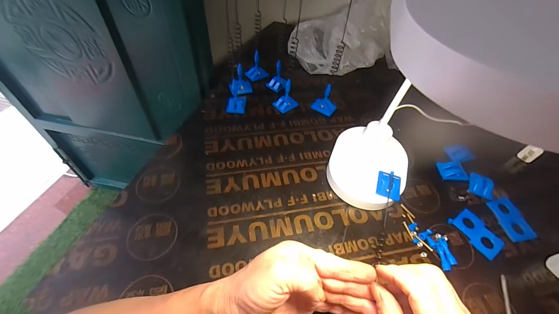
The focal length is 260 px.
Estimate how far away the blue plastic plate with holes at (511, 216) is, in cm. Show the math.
Edge pixels: (496, 199), (526, 240)
Real size ≈ 7.9 cm
Size in pixels = √((526 − 496)² + (240 − 199)²) = 51 px
Depth = focal length × real size / size in pixels = 260 × 7.9 / 51 = 40.3 cm
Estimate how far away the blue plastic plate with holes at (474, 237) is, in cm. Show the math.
Edge pixels: (458, 214), (499, 253)
Real size ≈ 8.2 cm
Size in pixels = √((499 − 458)² + (253 − 214)²) = 57 px
Depth = focal length × real size / size in pixels = 260 × 8.2 / 57 = 37.4 cm
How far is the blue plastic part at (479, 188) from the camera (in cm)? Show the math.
Edge pixels: (470, 173), (492, 199)
Real size ≈ 5.6 cm
Size in pixels = √((492 − 470)² + (199 − 173)²) = 34 px
Depth = focal length × real size / size in pixels = 260 × 5.6 / 34 = 42.8 cm
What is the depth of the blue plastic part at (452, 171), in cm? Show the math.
Edge pixels: (436, 163), (469, 179)
Real size ≈ 6.2 cm
Size in pixels = √((469 − 436)² + (179 − 163)²) = 37 px
Depth = focal length × real size / size in pixels = 260 × 6.2 / 37 = 43.6 cm
